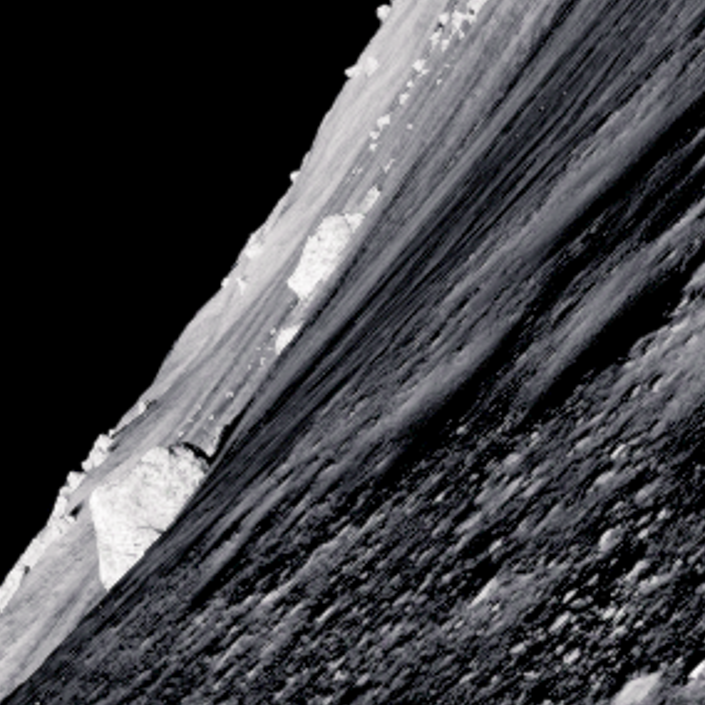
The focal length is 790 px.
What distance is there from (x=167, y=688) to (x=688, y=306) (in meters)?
3.09

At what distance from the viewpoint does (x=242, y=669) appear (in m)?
3.23

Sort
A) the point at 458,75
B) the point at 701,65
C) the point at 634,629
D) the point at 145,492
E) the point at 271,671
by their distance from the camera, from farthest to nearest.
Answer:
the point at 458,75, the point at 145,492, the point at 701,65, the point at 271,671, the point at 634,629

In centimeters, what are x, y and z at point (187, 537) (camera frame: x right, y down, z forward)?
(-188, 210, 858)

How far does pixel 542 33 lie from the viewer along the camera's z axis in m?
30.6

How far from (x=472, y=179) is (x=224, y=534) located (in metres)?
10.6

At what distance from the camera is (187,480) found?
27.5m

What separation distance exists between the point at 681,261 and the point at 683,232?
0.26 m

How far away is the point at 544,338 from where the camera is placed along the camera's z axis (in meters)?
3.38

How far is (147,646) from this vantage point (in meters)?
5.23

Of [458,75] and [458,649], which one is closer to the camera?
[458,649]

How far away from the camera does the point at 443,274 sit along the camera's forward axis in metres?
7.54

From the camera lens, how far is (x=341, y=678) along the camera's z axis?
2357 millimetres

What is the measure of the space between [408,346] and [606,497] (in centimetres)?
393

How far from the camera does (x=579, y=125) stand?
7.91 m

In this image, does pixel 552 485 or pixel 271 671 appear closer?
pixel 552 485

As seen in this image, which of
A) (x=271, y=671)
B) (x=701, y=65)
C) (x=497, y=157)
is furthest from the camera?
(x=497, y=157)

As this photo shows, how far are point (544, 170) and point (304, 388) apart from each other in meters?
6.16

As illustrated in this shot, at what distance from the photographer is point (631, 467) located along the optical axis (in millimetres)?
1931

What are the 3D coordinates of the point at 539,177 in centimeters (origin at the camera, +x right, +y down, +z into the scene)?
(146, -136, 701)

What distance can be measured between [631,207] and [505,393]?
3.82 feet

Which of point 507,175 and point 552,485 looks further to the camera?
point 507,175

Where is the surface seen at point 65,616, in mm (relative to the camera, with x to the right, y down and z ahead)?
(-24262, 22391, 62125)
